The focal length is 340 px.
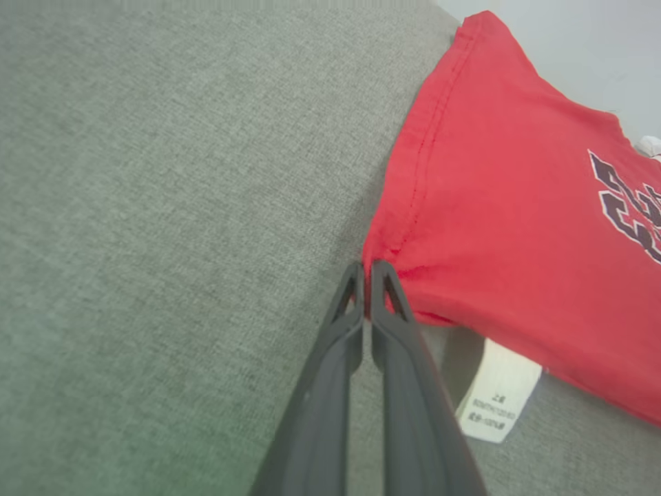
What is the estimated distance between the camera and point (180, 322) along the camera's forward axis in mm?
106

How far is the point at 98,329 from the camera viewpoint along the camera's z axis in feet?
0.33

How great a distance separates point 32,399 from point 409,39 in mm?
262

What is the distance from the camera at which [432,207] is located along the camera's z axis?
156 millimetres

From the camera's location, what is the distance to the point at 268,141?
141mm

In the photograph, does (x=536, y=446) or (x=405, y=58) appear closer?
(x=536, y=446)

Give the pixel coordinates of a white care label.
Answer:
(500, 399)

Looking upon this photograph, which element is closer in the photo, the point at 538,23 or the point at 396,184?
the point at 396,184

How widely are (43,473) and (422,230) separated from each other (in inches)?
5.81

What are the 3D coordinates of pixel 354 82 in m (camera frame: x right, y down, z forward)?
(0.013, -0.087, 0.175)

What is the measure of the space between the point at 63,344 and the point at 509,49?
0.34 metres

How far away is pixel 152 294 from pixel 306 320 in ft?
0.16

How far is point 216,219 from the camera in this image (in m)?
0.12

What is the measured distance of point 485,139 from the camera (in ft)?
0.64

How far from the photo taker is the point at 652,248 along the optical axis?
201 millimetres

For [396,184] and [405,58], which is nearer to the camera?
[396,184]

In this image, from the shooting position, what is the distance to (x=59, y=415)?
0.09 meters

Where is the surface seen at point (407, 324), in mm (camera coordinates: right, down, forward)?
(19, 19, 79)
